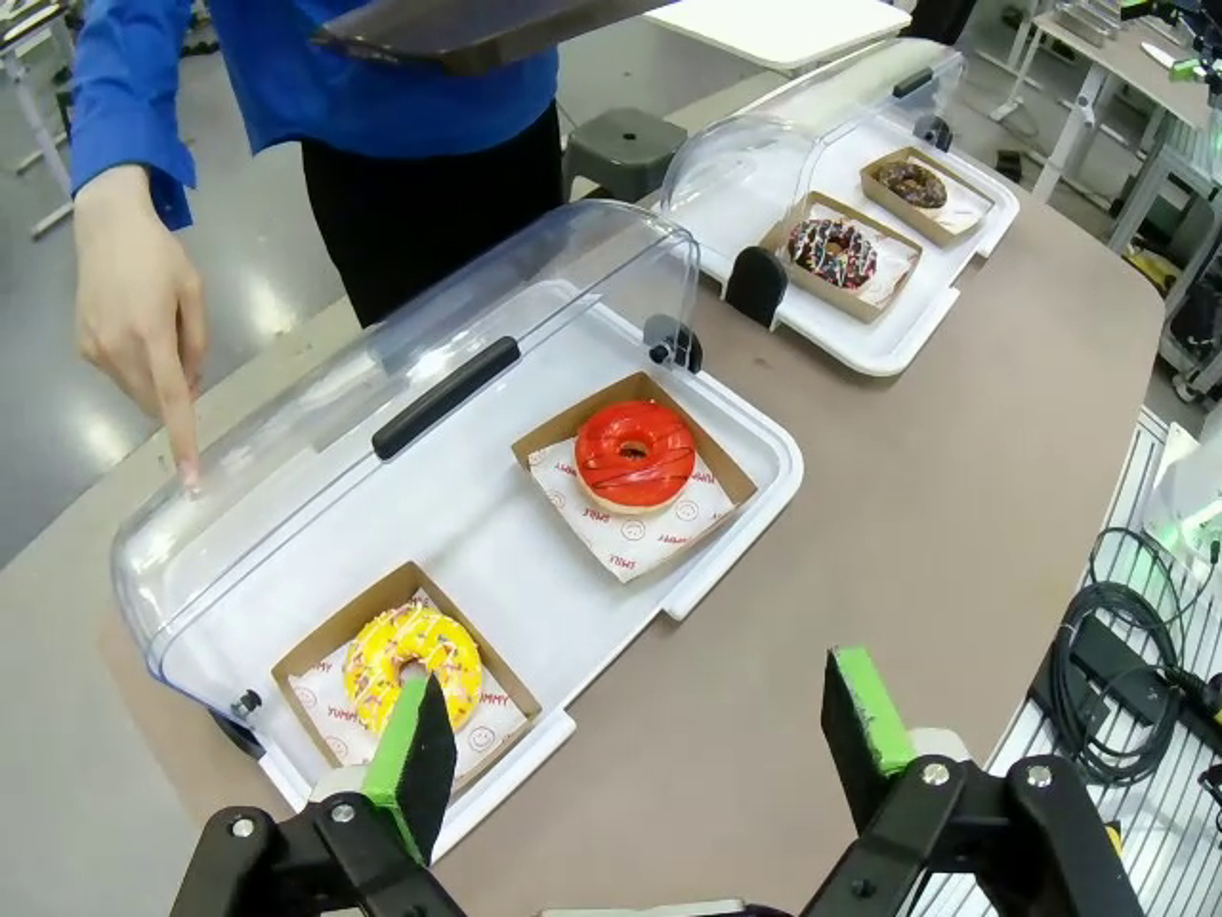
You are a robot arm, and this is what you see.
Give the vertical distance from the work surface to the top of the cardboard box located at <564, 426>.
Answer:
3.7 centimetres
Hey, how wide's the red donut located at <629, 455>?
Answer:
9.0 centimetres
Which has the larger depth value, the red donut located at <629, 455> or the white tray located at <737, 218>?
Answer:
The white tray
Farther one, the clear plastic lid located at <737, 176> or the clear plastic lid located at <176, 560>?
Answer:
The clear plastic lid located at <737, 176>
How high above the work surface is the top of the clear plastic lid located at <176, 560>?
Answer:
20.0 centimetres
